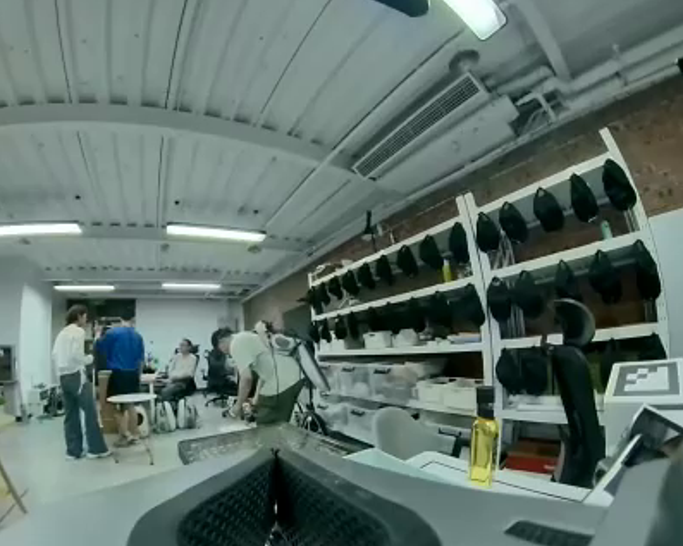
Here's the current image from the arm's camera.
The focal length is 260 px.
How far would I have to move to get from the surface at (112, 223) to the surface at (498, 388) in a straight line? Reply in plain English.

Just about 15.5 ft.

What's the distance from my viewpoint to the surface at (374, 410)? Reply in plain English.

Roughly 8.0 ft.

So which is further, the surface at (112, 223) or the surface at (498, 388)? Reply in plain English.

The surface at (112, 223) is farther.

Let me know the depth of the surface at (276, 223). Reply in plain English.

The camera is 13.4 ft from the surface at (276, 223).

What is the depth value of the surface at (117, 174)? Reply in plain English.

About 7.0 ft from the camera.

